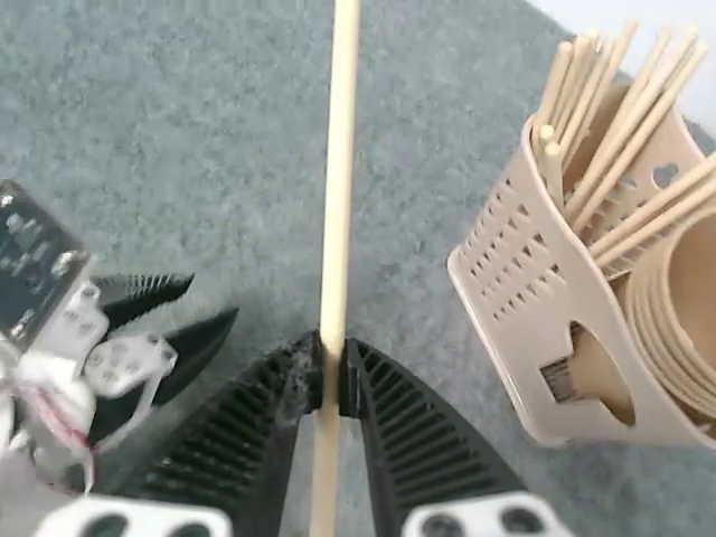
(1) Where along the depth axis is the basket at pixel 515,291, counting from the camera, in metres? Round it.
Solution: 0.28 metres
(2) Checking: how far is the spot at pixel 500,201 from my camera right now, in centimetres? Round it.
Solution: 27 centimetres
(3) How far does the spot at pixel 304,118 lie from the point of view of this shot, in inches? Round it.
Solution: 16 inches
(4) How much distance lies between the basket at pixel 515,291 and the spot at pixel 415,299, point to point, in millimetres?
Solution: 88 millimetres
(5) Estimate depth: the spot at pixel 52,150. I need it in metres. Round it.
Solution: 0.37 metres
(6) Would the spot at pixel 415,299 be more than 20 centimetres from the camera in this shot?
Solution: Yes
